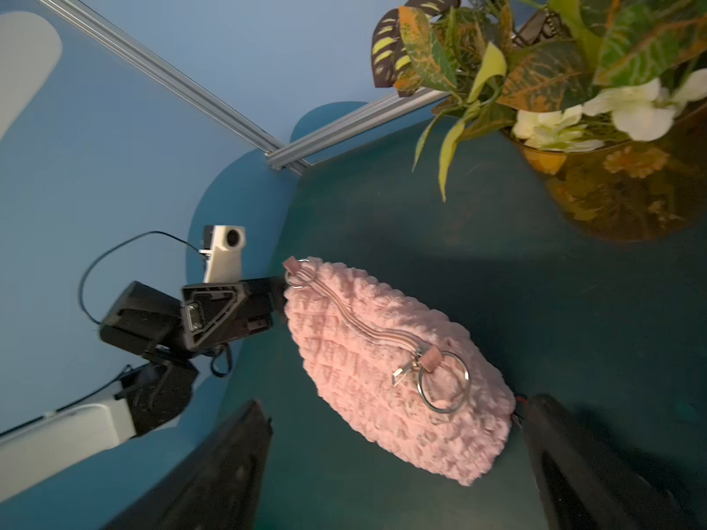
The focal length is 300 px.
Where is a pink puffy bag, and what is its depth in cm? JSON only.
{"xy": [398, 369], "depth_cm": 27.2}
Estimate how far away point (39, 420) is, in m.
0.335
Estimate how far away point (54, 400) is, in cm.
55.8
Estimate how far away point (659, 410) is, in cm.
24.2
